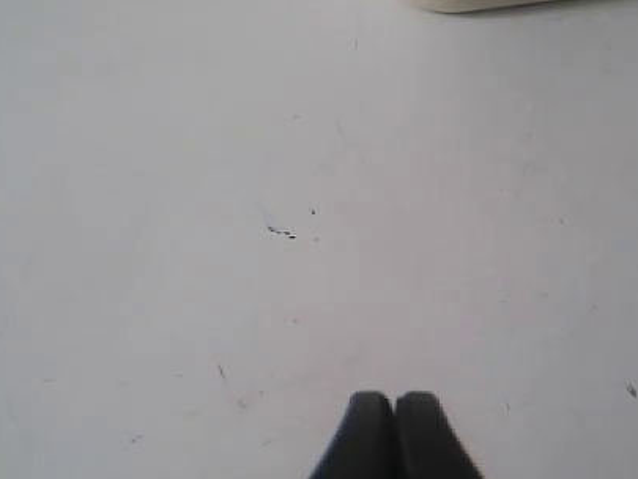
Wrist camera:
Can you see whether the surface at (144,77) or the surface at (181,274) is farther from the camera? Answer: The surface at (144,77)
Which of the surface at (249,295) or the surface at (370,423) is the shorter distance from the camera? Answer: The surface at (370,423)
what is distance of the surface at (350,349) to the camera
Use metres. Round it. Answer: 0.28 m
What is the depth value of the surface at (221,303), in metres? Round it. Answer: 0.30 m
Distance of the surface at (265,342) from the lens, in metres? Round it. Answer: 0.29 m
Length of the straight line joining the surface at (144,77) and the surface at (249,295), in metres? Round it. Answer: 0.15 m
